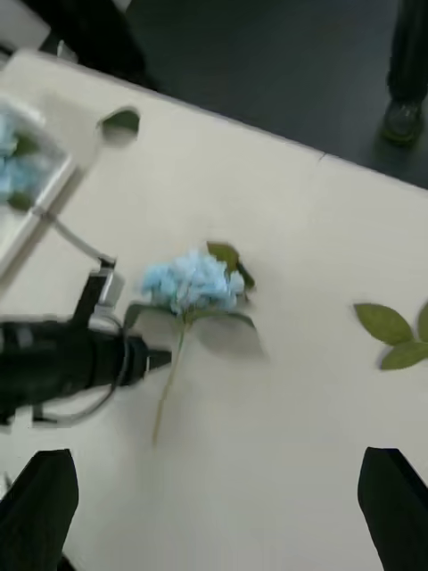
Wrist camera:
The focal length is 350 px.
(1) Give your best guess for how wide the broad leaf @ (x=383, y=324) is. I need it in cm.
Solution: Around 4.1 centimeters.
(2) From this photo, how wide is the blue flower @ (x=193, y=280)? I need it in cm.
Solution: Around 7.7 centimeters.
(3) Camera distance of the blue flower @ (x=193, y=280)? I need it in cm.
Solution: Around 46.4 centimeters.
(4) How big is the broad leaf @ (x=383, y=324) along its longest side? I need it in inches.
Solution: Around 2.6 inches.
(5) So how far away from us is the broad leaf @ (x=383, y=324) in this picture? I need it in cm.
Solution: Around 45.1 centimeters.
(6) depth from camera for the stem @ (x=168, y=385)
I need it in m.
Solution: Around 0.528 meters.
